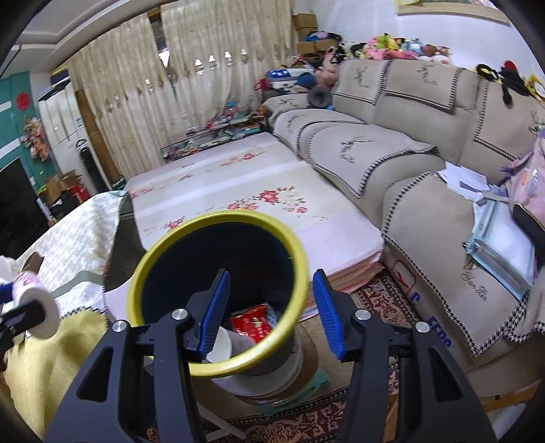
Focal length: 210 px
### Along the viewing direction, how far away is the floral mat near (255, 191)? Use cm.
That's 128.3cm.

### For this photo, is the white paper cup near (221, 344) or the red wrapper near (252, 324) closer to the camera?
The closer one is the white paper cup.

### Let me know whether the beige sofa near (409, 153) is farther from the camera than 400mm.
Yes

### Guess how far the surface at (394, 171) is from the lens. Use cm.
The depth is 71.5cm.

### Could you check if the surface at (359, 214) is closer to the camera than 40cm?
No

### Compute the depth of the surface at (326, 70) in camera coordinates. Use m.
I'd estimate 1.674m.

